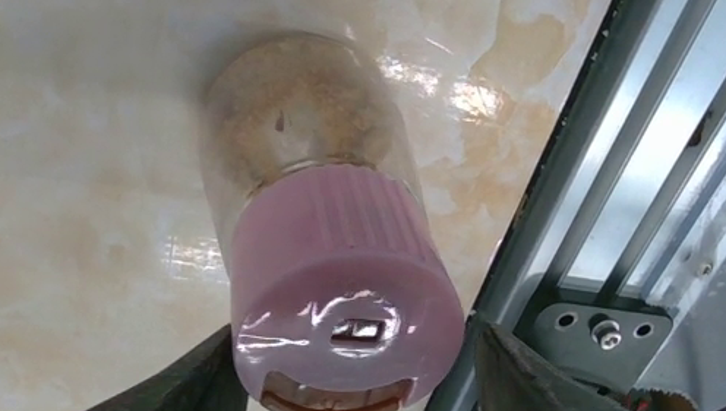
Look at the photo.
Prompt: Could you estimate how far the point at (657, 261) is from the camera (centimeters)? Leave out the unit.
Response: 27.0

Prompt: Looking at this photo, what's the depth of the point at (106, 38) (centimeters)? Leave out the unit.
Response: 19.4

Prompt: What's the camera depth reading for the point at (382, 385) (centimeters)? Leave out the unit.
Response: 13.0

